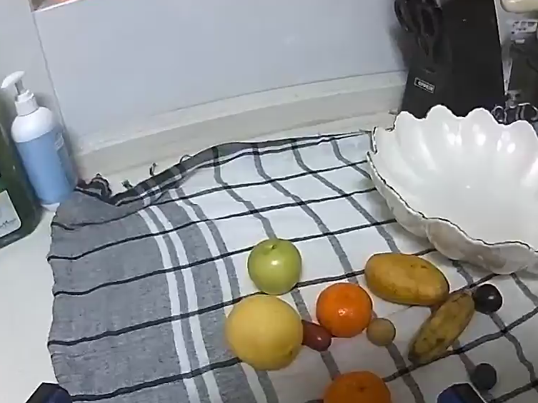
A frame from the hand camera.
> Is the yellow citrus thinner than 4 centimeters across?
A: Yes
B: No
B
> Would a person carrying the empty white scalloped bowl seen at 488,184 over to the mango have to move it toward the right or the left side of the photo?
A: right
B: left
B
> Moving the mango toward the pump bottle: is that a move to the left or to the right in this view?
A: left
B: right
A
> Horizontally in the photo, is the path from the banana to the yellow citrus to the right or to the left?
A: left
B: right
A
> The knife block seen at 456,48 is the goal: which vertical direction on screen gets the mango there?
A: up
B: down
A
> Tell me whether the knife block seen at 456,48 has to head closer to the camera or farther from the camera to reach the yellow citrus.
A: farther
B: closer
B
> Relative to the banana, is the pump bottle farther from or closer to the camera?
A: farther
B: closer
A
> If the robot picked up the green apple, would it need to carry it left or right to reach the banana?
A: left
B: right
B
